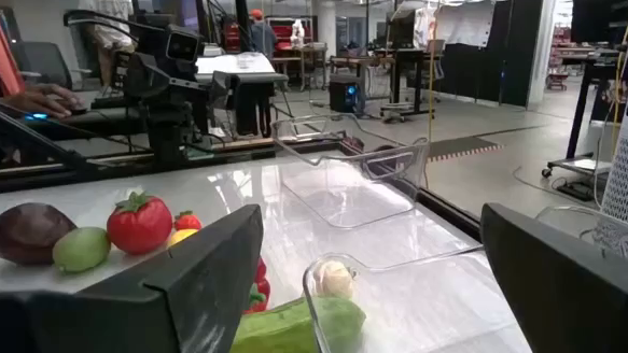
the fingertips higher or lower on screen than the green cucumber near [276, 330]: higher
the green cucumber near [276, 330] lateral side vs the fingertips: left
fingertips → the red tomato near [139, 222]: 0.373 m
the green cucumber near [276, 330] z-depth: 0.265 m
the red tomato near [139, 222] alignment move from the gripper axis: left by 0.236 m and down by 0.146 m
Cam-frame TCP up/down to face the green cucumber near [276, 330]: down
